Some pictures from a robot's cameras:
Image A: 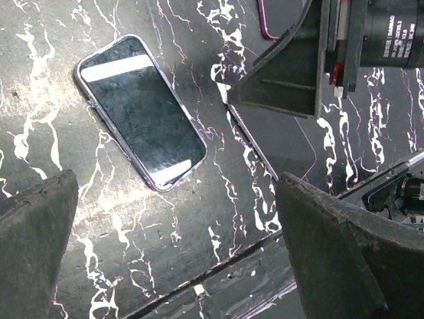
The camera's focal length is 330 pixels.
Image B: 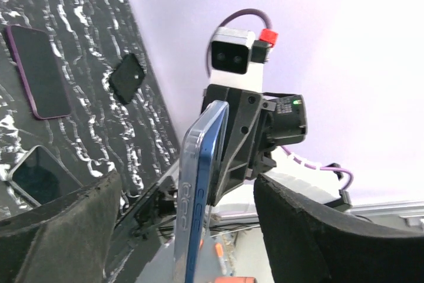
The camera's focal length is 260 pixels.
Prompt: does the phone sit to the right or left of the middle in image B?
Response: left

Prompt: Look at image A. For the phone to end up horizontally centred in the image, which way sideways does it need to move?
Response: right

